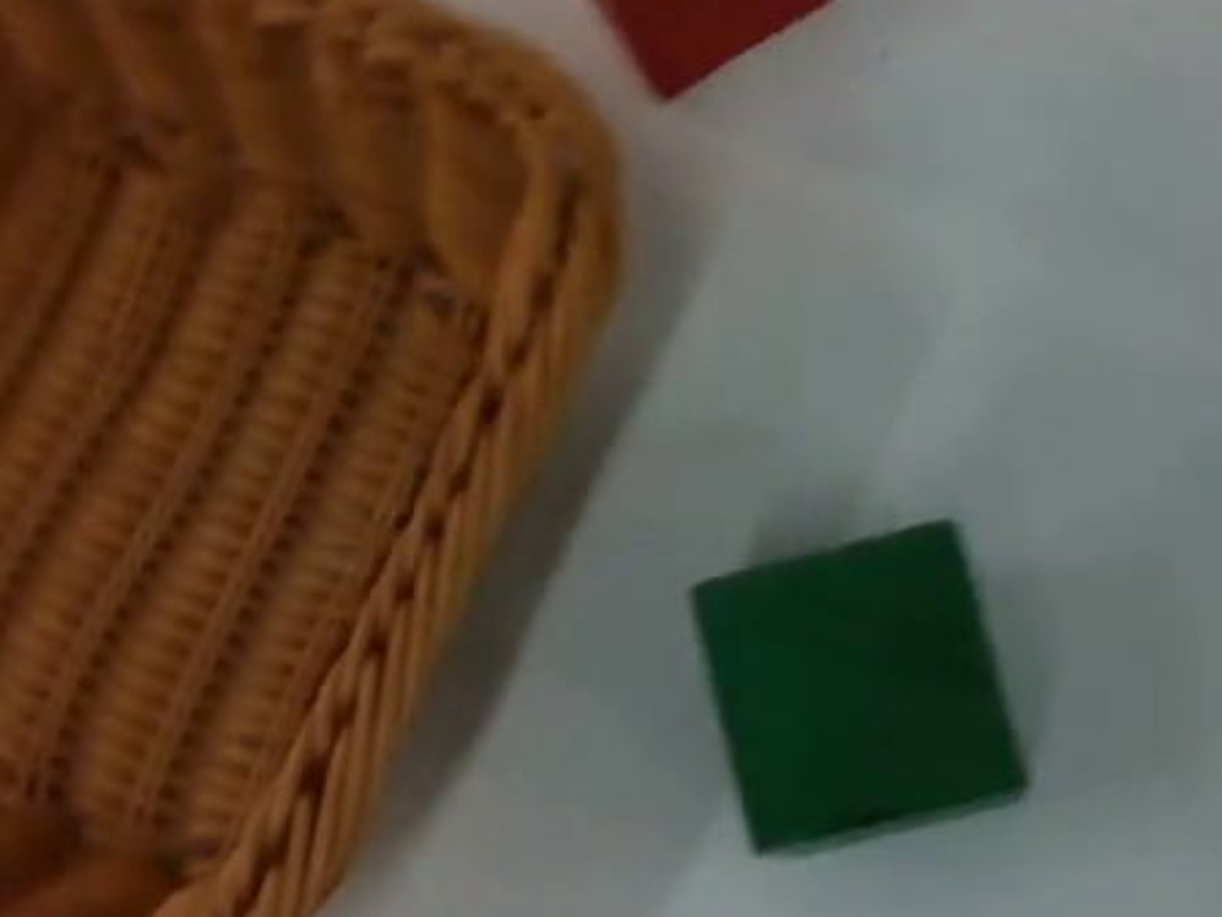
The horizontal direction the basket @ (300, 216) must move in the image to reach the red cube @ (695, 6) is right.
If the robot picked up the basket @ (300, 216), it would carry it to the green cube @ (853, 659) by moving it to the right in the frame.
Vertical direction in the photo, the basket @ (300, 216) to the red cube @ (695, 6): up.
For the green cube @ (853, 659) versus the red cube @ (695, 6) in the camera frame, the vertical direction is down.
